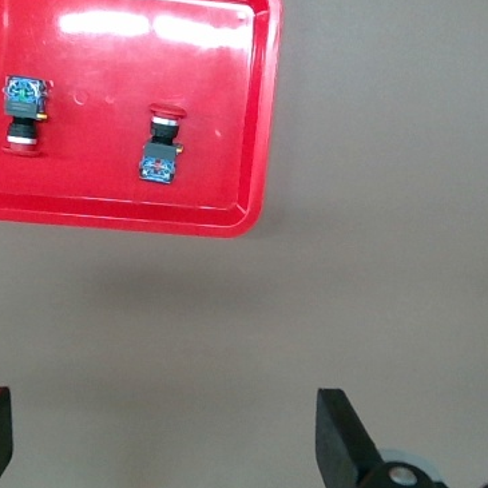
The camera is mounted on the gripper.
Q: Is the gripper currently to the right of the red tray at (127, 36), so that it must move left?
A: Yes
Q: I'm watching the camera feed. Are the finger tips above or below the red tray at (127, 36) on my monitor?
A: Below
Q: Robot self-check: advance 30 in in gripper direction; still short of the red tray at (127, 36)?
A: No
